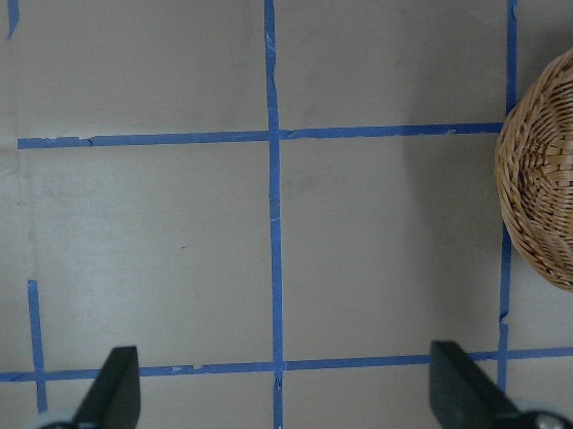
how much distance between gripper fingers and the basket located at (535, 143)
Answer in a sentence.
From the fingertips, the distance to the basket comes to 0.411 metres.
